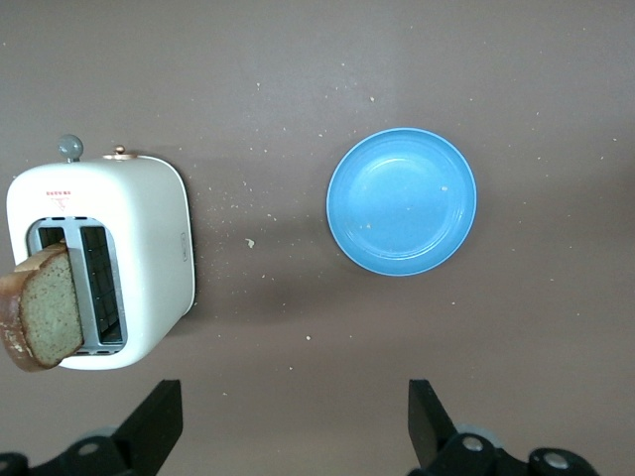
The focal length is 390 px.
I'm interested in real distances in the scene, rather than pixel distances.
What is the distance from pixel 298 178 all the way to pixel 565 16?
0.393m

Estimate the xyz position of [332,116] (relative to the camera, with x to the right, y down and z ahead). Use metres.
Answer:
(0.016, -0.165, 0.505)

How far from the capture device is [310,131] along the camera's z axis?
1.672 ft

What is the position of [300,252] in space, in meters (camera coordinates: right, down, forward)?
(-0.029, 0.015, 0.549)

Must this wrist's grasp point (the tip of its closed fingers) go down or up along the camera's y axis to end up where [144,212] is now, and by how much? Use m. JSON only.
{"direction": "up", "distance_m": 0.093}

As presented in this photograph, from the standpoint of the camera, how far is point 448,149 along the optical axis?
0.496 m

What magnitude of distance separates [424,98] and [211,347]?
1.534ft

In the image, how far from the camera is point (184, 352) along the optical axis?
0.585m

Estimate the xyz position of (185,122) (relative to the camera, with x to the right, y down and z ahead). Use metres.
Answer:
(-0.179, -0.158, 0.505)

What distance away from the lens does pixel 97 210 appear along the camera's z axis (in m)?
0.370

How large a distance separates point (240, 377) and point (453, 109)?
0.497m

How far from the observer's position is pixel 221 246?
1.789 feet

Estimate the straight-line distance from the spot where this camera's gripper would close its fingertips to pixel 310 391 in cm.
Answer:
47.1

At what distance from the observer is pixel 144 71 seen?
1.608 ft

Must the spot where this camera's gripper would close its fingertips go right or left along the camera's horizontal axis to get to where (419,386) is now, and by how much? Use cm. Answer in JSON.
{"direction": "right", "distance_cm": 5.0}

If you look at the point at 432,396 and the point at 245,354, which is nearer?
the point at 432,396

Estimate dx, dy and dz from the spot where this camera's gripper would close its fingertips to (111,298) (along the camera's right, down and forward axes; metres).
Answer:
(-0.222, 0.001, 0.261)

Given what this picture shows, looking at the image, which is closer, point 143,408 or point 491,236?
point 143,408

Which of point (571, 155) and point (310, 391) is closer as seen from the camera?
point (571, 155)

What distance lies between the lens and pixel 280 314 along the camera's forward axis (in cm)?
57.2

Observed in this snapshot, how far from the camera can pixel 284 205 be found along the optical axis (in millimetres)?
533

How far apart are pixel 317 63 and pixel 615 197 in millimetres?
452

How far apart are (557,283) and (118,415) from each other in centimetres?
70.9

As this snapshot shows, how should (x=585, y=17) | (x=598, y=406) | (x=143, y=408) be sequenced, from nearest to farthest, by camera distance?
(x=143, y=408) < (x=585, y=17) < (x=598, y=406)

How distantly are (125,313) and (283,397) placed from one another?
0.306 metres

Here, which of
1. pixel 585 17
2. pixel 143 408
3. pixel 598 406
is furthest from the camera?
pixel 598 406

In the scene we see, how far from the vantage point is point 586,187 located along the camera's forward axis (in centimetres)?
53.0
